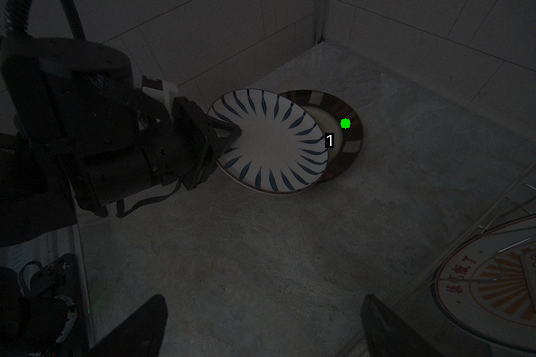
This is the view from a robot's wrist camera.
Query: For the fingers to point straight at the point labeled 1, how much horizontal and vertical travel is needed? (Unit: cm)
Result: 16.9 centimeters right and 2.5 centimeters up
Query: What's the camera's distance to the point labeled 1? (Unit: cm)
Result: 38.0 centimeters
